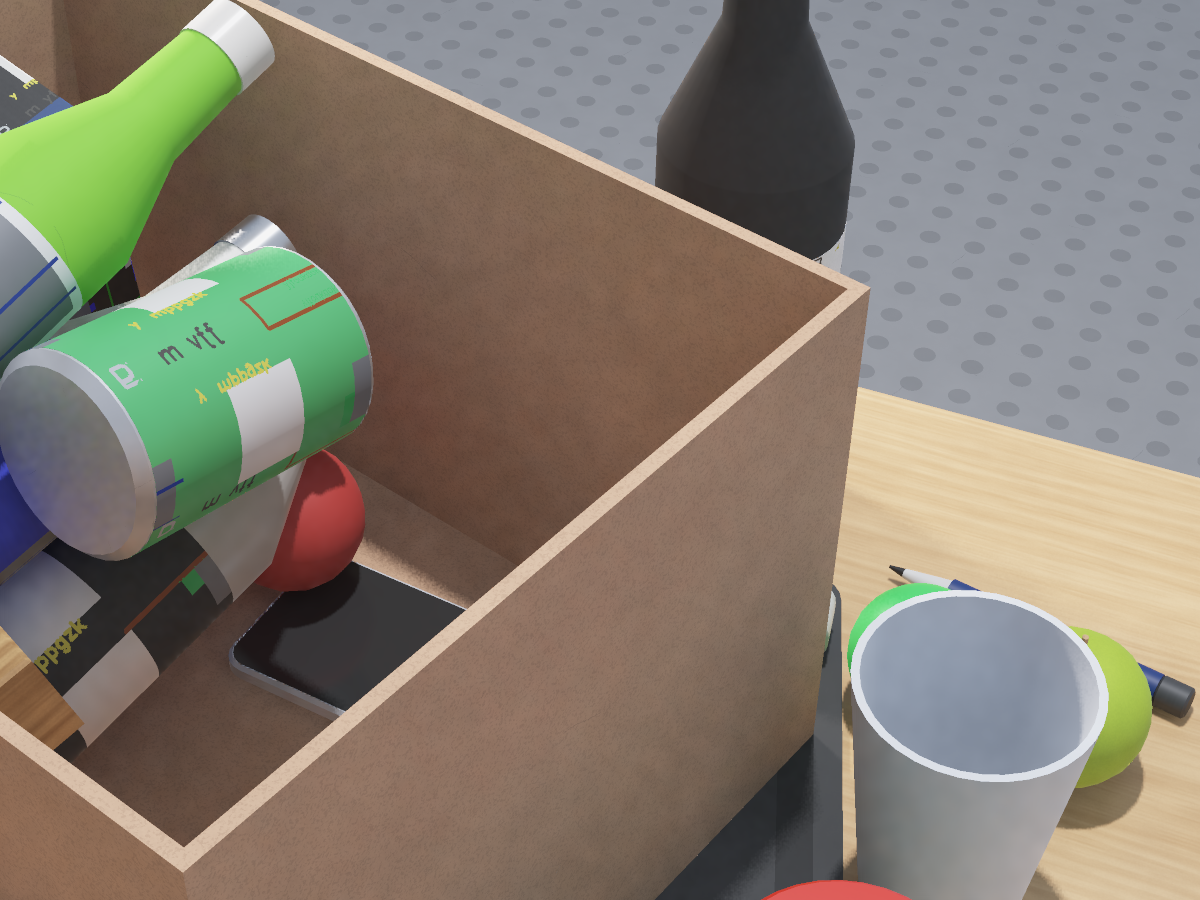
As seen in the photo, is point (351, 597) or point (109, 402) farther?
point (351, 597)

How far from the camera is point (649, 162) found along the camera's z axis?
233.0 centimetres

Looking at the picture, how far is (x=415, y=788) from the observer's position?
1.935ft

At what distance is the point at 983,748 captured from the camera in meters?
0.78

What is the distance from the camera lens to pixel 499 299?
31.88 inches

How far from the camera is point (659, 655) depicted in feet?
2.24

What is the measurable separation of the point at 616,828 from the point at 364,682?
0.16 meters

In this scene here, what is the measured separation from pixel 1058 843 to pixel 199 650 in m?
0.34

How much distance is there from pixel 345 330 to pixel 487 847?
189mm

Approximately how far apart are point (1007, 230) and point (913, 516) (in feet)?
4.50

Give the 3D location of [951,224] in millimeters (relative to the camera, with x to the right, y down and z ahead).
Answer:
(371, -238, 2254)

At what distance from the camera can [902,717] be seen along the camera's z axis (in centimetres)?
77.2

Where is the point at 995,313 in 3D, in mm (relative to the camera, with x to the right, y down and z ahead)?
(397, -137, 2142)

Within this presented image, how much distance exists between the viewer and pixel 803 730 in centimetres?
82.5

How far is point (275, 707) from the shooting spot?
0.84 m

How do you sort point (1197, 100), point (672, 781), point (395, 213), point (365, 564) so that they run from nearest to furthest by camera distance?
point (672, 781) < point (395, 213) < point (365, 564) < point (1197, 100)

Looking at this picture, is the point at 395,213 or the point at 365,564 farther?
the point at 365,564
